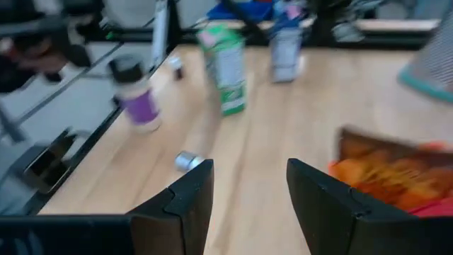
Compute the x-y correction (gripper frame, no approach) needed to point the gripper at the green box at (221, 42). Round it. Move the gripper 2 cm to the left and 6 cm up.
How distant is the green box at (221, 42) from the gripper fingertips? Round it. 24 cm away.
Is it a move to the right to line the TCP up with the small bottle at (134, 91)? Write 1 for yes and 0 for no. 0
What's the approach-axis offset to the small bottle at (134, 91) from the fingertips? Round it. 21 cm ahead.
